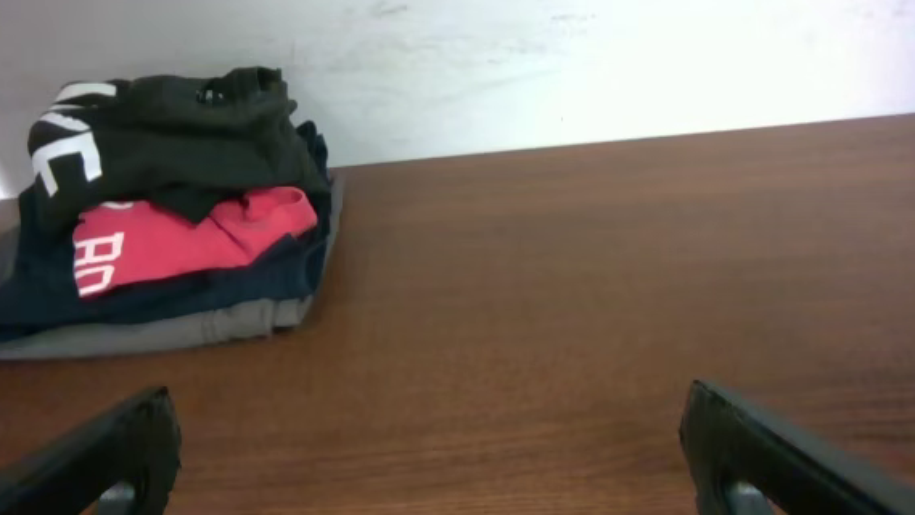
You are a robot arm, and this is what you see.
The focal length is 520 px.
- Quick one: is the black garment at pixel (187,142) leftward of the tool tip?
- Yes.
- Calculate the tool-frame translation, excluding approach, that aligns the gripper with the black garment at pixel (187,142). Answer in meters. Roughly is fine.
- 0.18 meters to the left, 0.04 meters down.
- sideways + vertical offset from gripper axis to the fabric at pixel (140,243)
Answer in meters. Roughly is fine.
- 0.20 meters to the left, 0.10 meters down.
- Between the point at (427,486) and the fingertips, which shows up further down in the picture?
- The point at (427,486).
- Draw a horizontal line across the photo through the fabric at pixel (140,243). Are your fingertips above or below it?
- Below.
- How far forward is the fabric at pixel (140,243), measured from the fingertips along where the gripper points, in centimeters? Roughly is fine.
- 25 centimeters.
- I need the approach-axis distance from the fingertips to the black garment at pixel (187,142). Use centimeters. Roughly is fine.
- 30 centimeters.
